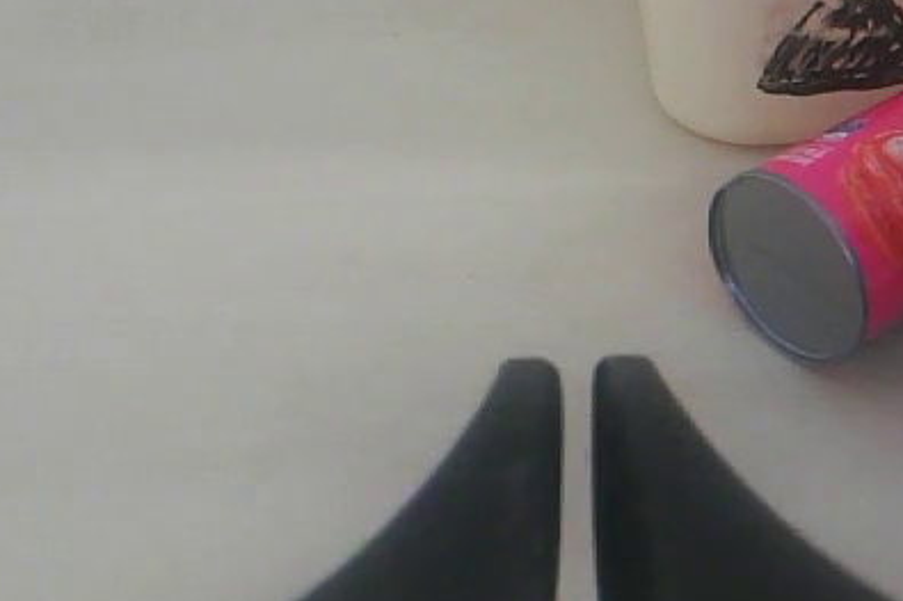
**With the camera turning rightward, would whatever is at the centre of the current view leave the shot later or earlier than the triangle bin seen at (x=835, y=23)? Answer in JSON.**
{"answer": "earlier"}

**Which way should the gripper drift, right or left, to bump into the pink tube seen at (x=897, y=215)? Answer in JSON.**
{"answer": "right"}

